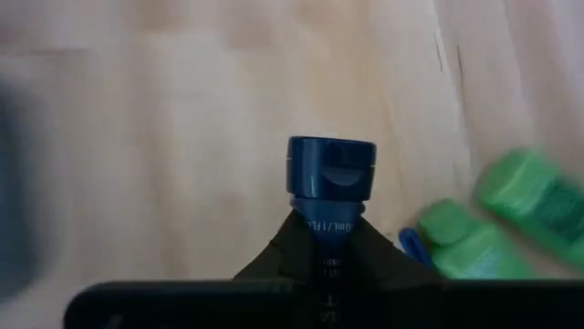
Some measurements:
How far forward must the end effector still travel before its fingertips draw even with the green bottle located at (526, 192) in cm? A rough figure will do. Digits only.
4
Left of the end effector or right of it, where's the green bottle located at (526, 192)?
right
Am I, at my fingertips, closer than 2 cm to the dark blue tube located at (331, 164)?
No.
